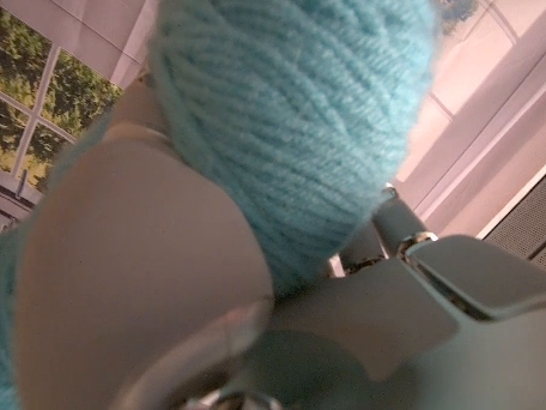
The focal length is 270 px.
depth at the spot at pixel (x=298, y=55)	6.5 cm
the yarn ball located at (x=291, y=107) depth (from camera)	6.7 cm
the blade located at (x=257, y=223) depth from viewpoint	no blade in view
range the spot at pixel (x=511, y=61) to the spot at pixel (x=22, y=102)	80.6 cm
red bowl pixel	not visible
